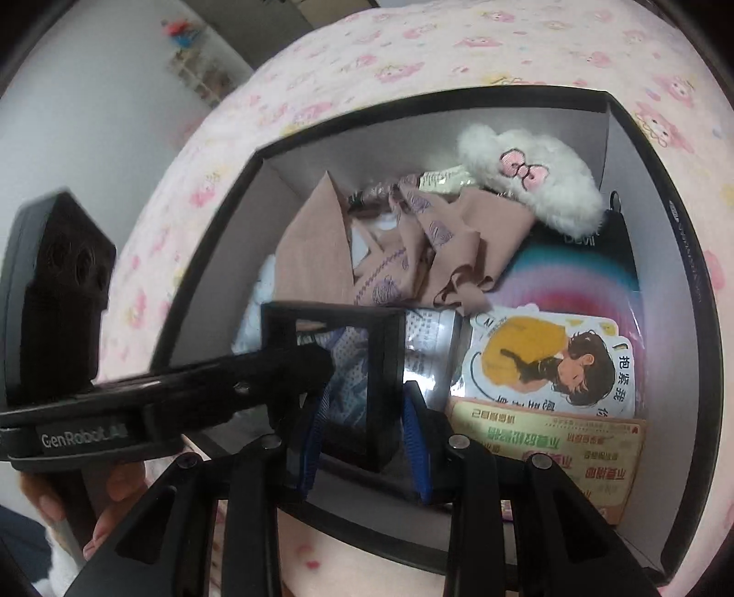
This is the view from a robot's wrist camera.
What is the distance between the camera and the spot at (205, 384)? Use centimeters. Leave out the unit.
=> 7.5
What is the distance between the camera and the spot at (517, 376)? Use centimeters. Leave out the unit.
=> 12.0
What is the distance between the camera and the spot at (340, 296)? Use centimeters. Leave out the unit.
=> 17.6
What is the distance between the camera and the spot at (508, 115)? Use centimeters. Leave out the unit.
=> 13.4
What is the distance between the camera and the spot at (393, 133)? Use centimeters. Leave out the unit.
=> 18.1
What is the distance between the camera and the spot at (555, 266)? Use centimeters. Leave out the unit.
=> 13.0
